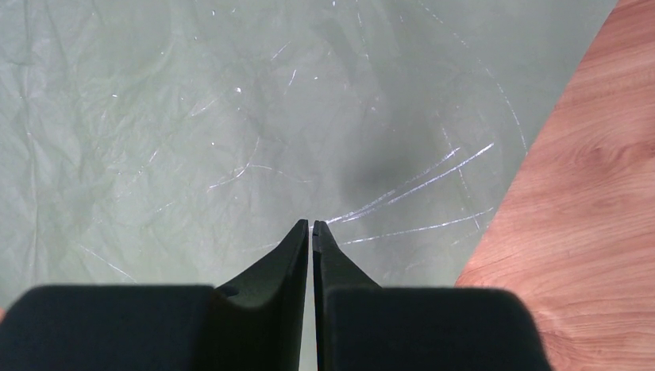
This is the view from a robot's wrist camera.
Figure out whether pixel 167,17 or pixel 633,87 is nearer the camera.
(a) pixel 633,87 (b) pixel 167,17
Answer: a
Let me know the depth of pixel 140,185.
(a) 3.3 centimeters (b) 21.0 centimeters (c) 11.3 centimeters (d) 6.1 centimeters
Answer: b
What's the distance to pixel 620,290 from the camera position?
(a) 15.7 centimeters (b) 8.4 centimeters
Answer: a
